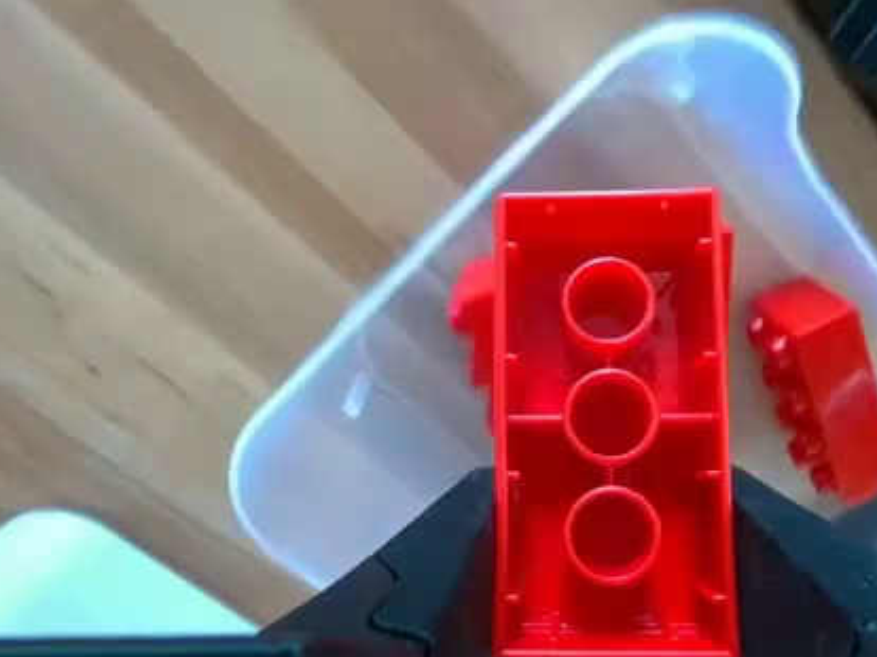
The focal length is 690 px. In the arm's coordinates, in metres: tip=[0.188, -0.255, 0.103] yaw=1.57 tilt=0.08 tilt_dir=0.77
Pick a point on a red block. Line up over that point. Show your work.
Red block: pixel (609, 422)
Spot straight below the gripper: (607, 497)
Gap right in the image ≈ -0.002 m
Gap up in the image ≈ 0.016 m
Image right, in the arm's axes = (cos(yaw), sin(yaw)) = (cos(1.57), sin(1.57)) = (0.001, 1.000)
Image up, in the arm's axes = (-sin(yaw), cos(yaw)) = (-1.000, 0.001)
Move = gap right · image right + gap up · image up = -0.002 · (0.001, 1.000) + 0.016 · (-1.000, 0.001) = (-0.016, -0.002) m
Target = tip + move = (0.188, -0.255) + (-0.016, -0.002) = (0.172, -0.257) m
Length of the move = √((-0.016)² + (-0.002)²) = 0.016 m
Lined up before moving (within 0.02 m)? 0.016 < 0.02, so yes
